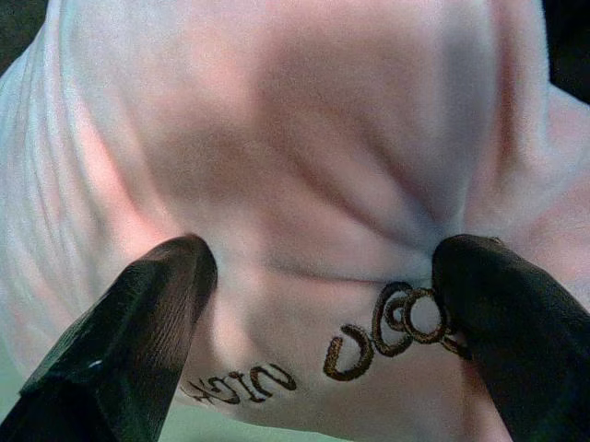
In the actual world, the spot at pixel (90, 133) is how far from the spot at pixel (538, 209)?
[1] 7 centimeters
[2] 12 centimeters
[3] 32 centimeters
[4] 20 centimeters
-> 2
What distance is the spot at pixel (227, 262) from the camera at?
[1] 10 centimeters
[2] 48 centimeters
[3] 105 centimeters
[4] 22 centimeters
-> 1
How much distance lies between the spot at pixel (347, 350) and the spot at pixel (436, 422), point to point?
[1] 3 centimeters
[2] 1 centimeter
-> 1
